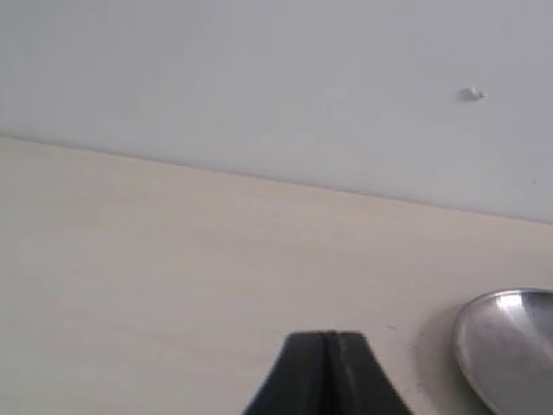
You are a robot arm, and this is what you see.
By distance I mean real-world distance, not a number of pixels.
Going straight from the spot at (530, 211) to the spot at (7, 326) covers 50.7 cm.
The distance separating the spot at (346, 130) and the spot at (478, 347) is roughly 27.2 cm.
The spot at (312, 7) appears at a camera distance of 61.3 cm.
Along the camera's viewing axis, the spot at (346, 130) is 66.8 cm out.
